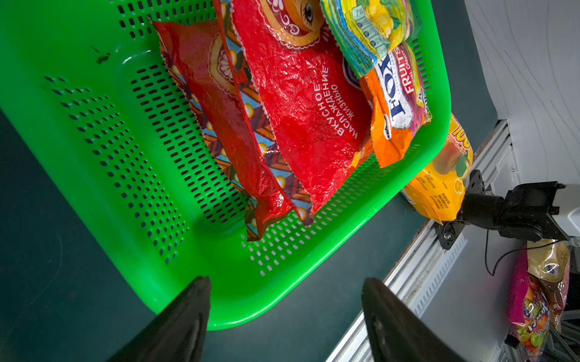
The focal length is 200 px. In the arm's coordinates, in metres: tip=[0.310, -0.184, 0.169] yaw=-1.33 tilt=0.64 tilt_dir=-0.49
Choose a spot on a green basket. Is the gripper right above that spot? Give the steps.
Green basket: pixel (107, 128)
Going straight down, the gripper lands at: (227, 222)
Offset right in the image ≈ -0.093 m
Offset up in the image ≈ 0.084 m
Image right, in the arm's axes = (cos(yaw), sin(yaw)) = (cos(-1.33), sin(-1.33)) = (0.238, -0.971)
Image up, in the arm's axes = (-sin(yaw), cos(yaw)) = (0.971, 0.238)
Move = offset right · image right + offset up · image up = -0.093 · (0.238, -0.971) + 0.084 · (0.971, 0.238) = (0.059, 0.110) m
New position = tip + move = (0.310, -0.184) + (0.059, 0.110) = (0.369, -0.074) m
Length of the move = √(0.059² + 0.110²) = 0.125 m
Lined up (within 0.02 m)? 0.125 ≥ 0.02, so no
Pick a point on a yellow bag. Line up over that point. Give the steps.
Yellow bag: pixel (433, 191)
Going straight down, the gripper lands at: (227, 222)
Offset right in the image ≈ 0.294 m
Offset up in the image ≈ 0.025 m
Image right, in the arm's axes = (cos(yaw), sin(yaw)) = (cos(-1.33), sin(-1.33)) = (0.238, -0.971)
Image up, in the arm's axes = (-sin(yaw), cos(yaw)) = (0.971, 0.238)
Move = offset right · image right + offset up · image up = 0.294 · (0.238, -0.971) + 0.025 · (0.971, 0.238) = (0.094, -0.280) m
New position = tip + move = (0.310, -0.184) + (0.094, -0.280) = (0.404, -0.464) m
Length of the move = √(0.094² + (-0.280)²) = 0.295 m
Lined up before the move (within 0.02 m)? 0.295 ≥ 0.02, so no
